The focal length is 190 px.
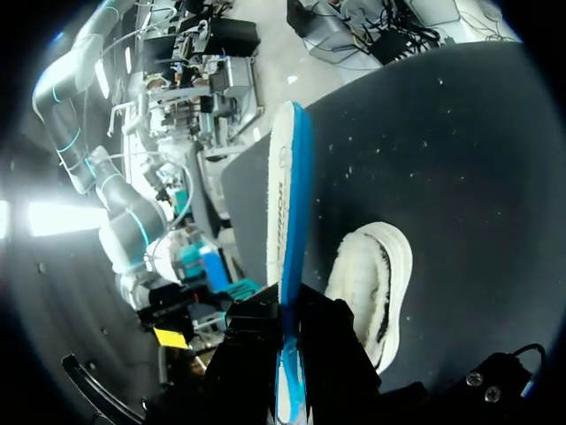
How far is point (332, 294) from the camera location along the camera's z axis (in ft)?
0.639

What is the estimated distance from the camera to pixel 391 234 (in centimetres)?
17.1

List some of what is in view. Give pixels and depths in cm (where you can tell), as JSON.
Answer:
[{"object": "insole", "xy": [287, 222]}, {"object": "shoe", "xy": [376, 283], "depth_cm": 15.7}, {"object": "table", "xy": [460, 177]}]

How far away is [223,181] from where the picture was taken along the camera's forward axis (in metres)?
0.636

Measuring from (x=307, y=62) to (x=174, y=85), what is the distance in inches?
70.93

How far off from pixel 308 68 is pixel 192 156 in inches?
41.55

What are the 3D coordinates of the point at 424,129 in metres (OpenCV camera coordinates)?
(0.123, -0.080, 0.123)

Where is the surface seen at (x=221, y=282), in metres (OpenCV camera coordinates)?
(-0.540, 0.511, 1.377)

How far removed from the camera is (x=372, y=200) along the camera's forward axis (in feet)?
0.639

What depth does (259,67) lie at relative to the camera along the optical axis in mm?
1431

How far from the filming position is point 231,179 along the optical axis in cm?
55.8

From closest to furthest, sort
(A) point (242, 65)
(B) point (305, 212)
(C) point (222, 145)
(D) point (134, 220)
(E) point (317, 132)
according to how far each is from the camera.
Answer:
(B) point (305, 212), (E) point (317, 132), (D) point (134, 220), (A) point (242, 65), (C) point (222, 145)

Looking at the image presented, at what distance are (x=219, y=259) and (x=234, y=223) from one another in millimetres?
846

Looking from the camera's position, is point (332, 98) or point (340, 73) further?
point (340, 73)

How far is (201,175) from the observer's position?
1.130m

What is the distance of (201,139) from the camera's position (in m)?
2.875

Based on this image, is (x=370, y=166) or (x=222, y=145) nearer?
(x=370, y=166)

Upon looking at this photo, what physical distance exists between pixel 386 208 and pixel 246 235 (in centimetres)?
45.9
